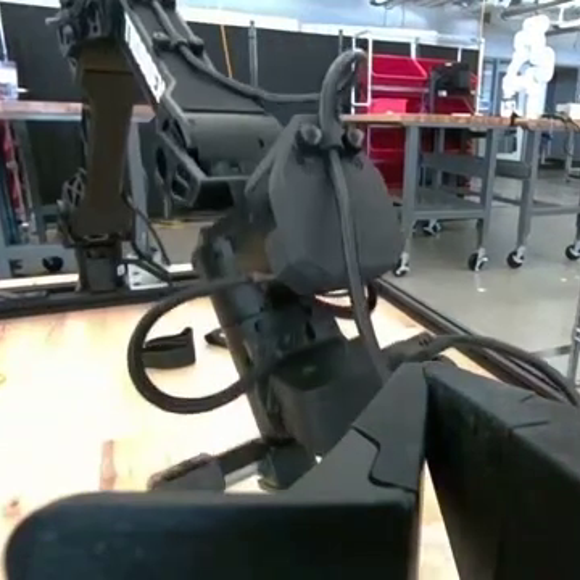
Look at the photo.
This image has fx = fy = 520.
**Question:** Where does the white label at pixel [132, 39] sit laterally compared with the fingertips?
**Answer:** left by 167 mm

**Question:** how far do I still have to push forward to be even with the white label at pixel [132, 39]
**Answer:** 282 mm

